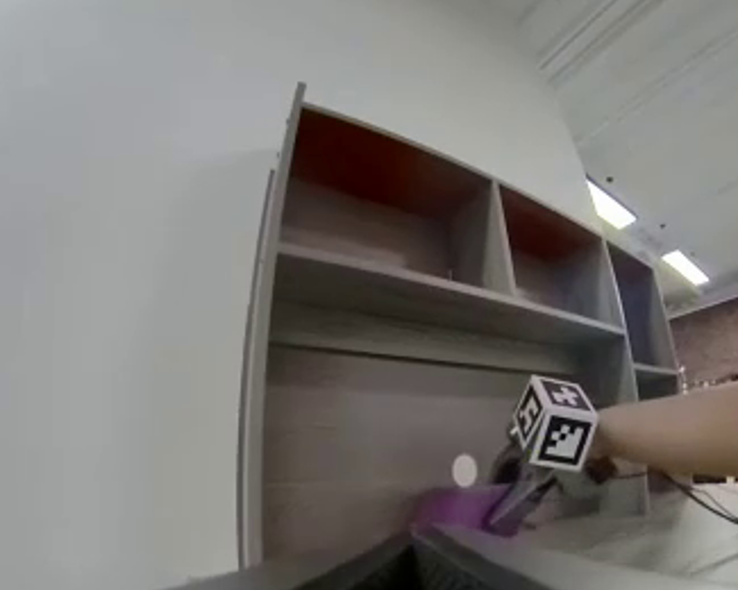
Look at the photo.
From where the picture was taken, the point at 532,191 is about 0.836 m away.
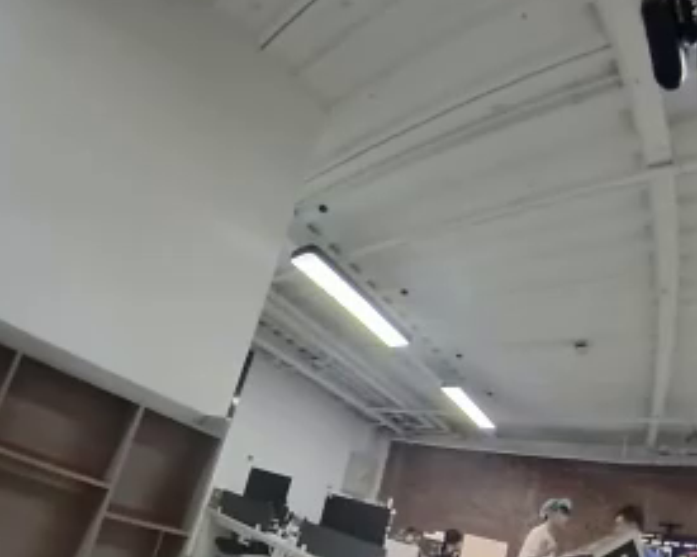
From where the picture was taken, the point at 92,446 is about 0.725 m away.
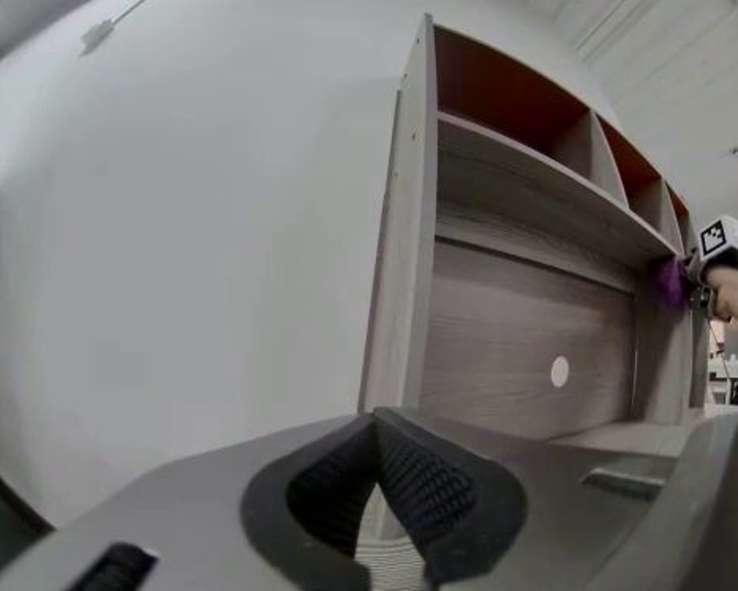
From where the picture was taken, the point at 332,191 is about 0.289 m away.
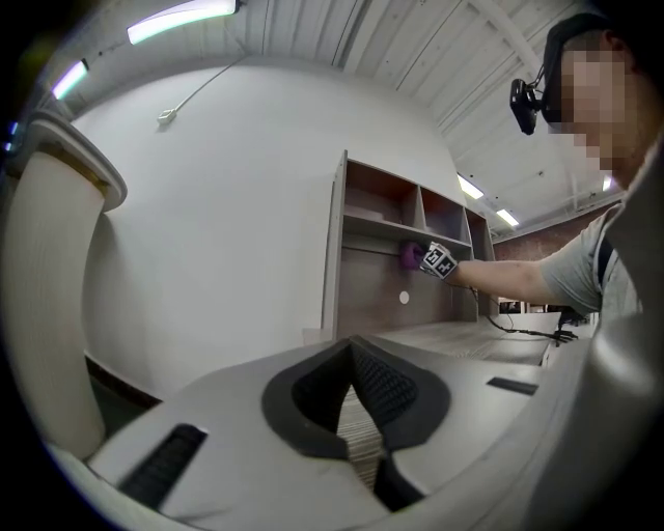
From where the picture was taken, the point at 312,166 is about 0.582 m away.
